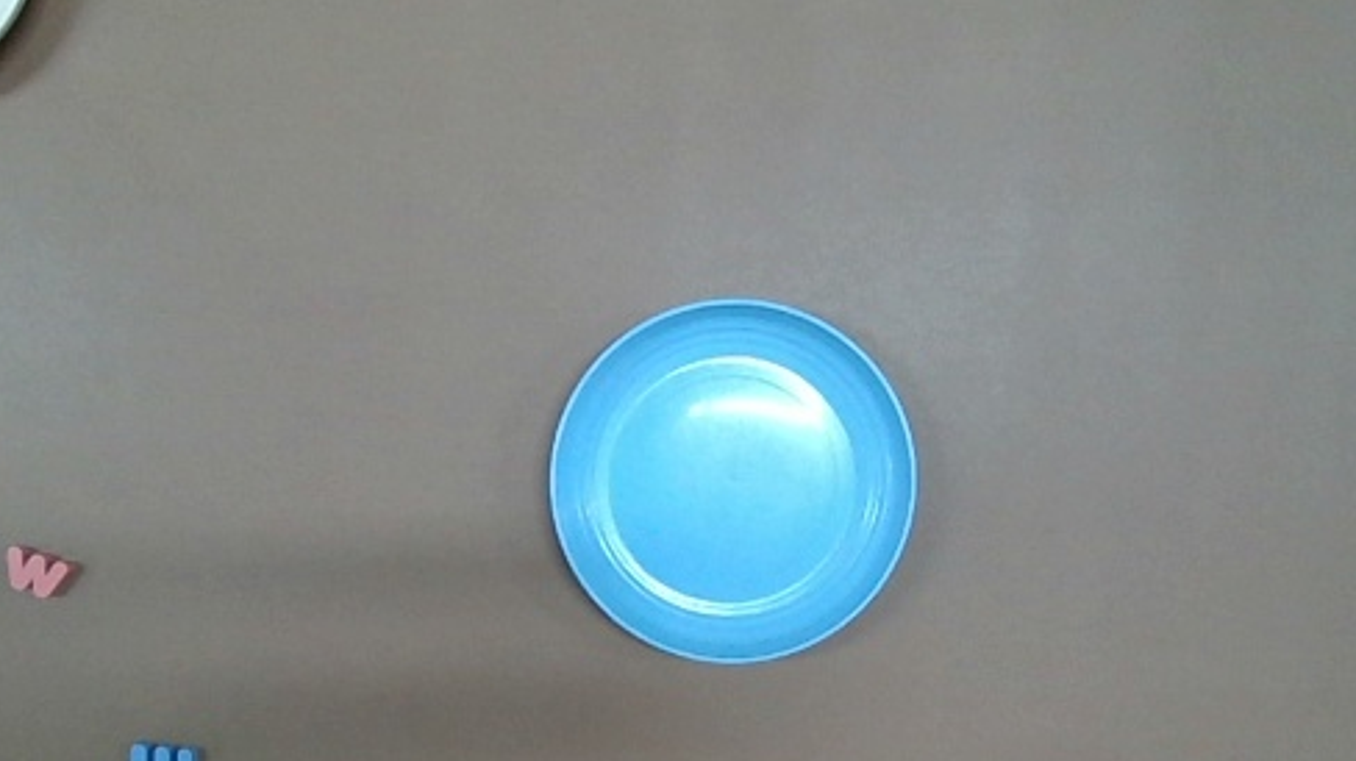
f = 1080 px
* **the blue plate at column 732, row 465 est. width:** 8 inches.
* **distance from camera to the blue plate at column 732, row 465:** 23 inches.
